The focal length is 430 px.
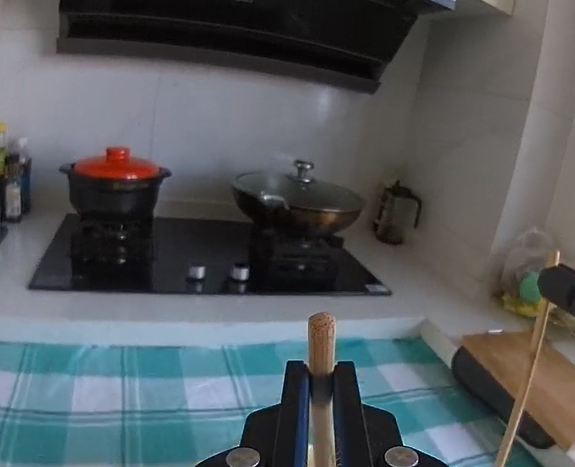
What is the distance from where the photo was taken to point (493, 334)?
2.521 feet

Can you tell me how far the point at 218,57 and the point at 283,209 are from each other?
461 mm

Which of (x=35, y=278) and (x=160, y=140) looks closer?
(x=35, y=278)

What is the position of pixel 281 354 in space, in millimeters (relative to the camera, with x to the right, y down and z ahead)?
(-12, 213, 732)

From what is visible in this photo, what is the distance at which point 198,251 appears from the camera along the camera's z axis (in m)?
0.966

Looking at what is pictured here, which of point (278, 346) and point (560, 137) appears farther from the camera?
point (560, 137)

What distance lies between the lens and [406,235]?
1.300 m

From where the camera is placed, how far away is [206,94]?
1.129 m

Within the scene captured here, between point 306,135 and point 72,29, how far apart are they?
2.413ft

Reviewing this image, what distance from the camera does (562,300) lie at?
18.2 cm

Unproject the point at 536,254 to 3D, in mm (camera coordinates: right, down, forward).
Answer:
(605, 43, 914)

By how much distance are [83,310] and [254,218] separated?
43.6 cm

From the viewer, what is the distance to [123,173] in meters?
0.819

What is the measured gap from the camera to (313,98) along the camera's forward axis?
1.223 metres

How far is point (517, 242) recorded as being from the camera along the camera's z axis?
0.958m

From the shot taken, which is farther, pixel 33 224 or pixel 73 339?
pixel 33 224

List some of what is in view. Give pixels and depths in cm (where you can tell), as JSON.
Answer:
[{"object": "wok", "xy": [300, 206], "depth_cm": 87.4}, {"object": "wooden chopstick", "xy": [322, 348]}, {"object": "red-lidded pot", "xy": [117, 186], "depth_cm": 80.4}]

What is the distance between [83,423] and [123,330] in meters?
0.191
